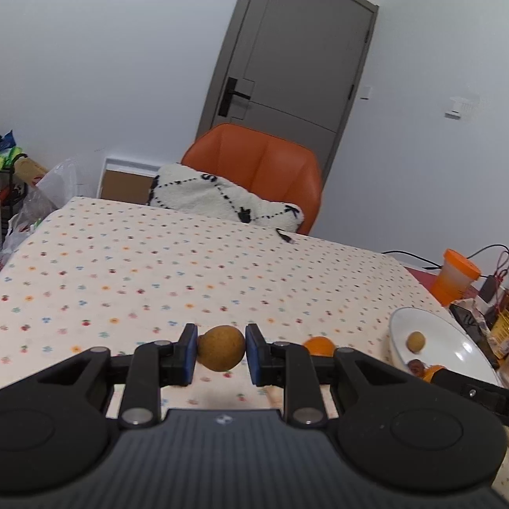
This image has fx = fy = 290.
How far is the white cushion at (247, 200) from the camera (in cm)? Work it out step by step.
True size ≈ 47.4 cm
Opposite edges: (153, 182), (302, 211)
Size in pixels = √((302 − 153)² + (211 − 182)²) = 152 px
Depth = focal length × true size ÷ size in pixels = 290 × 47.4 ÷ 152 = 90.4 cm
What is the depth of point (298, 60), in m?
1.39
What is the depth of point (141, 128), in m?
1.49
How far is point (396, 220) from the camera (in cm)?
120.3
